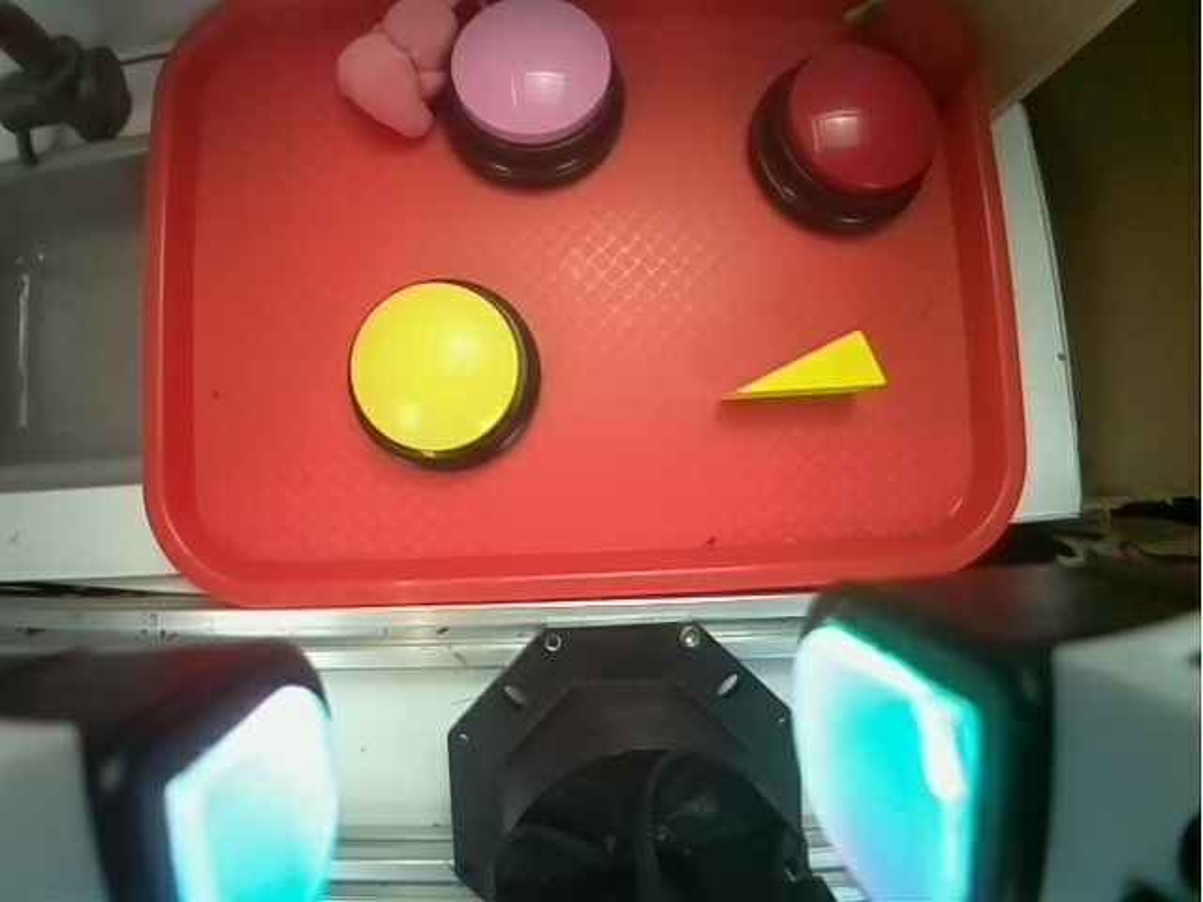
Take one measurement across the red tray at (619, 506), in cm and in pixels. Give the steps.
Physical size ~ 41.0 cm
Edge pixels: (145, 303), (1010, 303)
Size in pixels = 1010 - 145 = 865 px
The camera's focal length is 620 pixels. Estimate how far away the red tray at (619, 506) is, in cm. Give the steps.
Distance from the camera = focal length * physical size / size in pixels = 620 * 41.0 / 865 = 29.4 cm
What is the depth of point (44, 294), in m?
0.294
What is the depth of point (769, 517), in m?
0.292
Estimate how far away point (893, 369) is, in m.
0.296
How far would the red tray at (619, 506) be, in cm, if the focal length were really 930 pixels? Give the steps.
Distance from the camera = focal length * physical size / size in pixels = 930 * 41.0 / 865 = 44.1 cm
